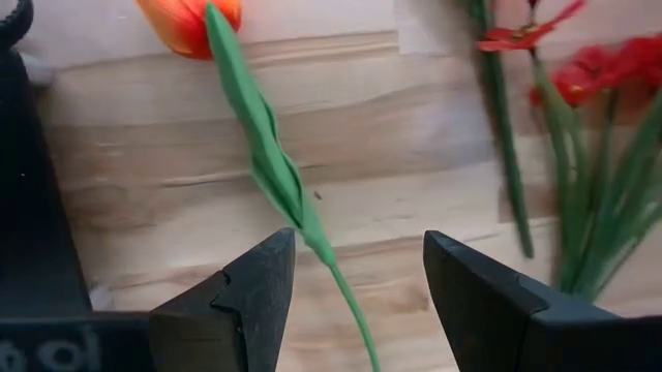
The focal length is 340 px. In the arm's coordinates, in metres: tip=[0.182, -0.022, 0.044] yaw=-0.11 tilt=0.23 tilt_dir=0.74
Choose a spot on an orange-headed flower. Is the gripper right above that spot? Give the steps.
Orange-headed flower: pixel (186, 21)
Going straight down, the gripper lands at: (337, 207)
Gap right in the image ~ -0.059 m
Gap up in the image ~ 0.076 m
Image right, in the arm's axes = (cos(yaw), sin(yaw)) = (cos(-0.11), sin(-0.11)) = (0.994, -0.110)
Image up, in the arm's axes = (-sin(yaw), cos(yaw)) = (0.110, 0.994)
Move = gap right * image right + gap up * image up = -0.059 * (0.994, -0.110) + 0.076 * (0.110, 0.994) = (-0.050, 0.082) m
Target = tip + move = (0.182, -0.022) + (-0.050, 0.082) = (0.132, 0.060) m
Distance to move = sqrt((-0.050)**2 + 0.082**2) = 0.096 m
Lined up (within 0.02 m)? 0.096 >= 0.02, so no
